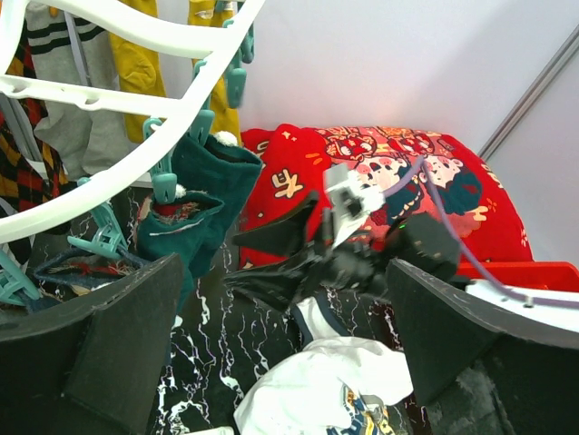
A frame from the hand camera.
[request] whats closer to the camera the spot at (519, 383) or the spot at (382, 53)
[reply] The spot at (519, 383)
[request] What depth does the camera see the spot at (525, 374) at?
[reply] 2.5 inches
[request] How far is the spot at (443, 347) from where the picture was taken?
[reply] 3.8 inches
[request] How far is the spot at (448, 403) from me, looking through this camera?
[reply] 3.6 inches
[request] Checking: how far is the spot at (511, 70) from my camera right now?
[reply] 33.9 inches
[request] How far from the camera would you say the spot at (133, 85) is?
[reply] 20.8 inches
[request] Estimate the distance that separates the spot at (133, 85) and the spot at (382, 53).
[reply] 20.0 inches
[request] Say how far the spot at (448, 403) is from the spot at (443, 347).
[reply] 0.6 inches
